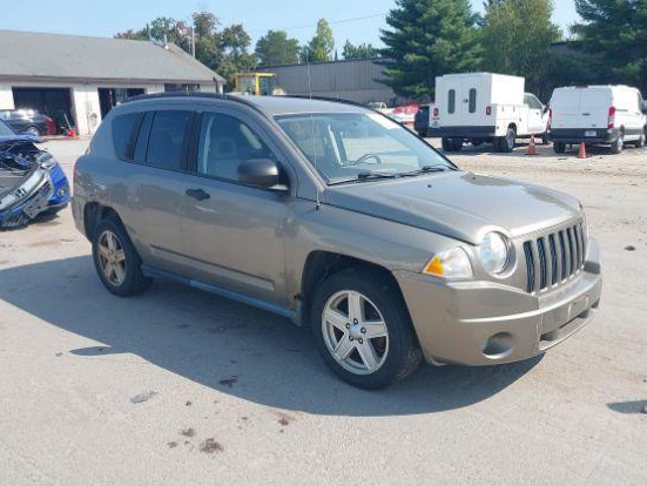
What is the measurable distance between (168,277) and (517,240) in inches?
124

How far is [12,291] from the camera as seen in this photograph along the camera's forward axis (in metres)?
6.81

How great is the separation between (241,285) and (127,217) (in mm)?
1685

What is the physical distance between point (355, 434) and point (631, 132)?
69.8 ft

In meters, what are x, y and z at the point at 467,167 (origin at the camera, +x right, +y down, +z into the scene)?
(4.06, -2.13, 18.21)

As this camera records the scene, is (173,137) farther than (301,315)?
Yes

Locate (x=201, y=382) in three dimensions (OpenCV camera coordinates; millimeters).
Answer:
(-831, 949, 4442)

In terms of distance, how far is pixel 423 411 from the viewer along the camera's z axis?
13.0ft

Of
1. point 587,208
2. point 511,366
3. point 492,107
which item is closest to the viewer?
point 511,366

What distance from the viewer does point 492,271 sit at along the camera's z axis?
3.79 meters

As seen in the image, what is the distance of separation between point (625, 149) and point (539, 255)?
21446mm

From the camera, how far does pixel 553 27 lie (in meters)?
47.7

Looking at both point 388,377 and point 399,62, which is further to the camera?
point 399,62

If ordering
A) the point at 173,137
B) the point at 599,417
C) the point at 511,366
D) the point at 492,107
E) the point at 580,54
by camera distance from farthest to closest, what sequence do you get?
1. the point at 580,54
2. the point at 492,107
3. the point at 173,137
4. the point at 511,366
5. the point at 599,417

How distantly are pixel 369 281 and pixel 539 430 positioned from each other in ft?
4.34

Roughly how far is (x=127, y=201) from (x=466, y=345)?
3.58m

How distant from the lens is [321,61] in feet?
224

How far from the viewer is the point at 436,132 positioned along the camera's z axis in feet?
77.0

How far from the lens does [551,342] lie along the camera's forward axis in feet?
13.1

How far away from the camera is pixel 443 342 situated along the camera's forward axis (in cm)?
382

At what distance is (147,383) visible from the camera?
4.45 metres

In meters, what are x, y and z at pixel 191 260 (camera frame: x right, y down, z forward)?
(-1.09, 0.14, 5.41)
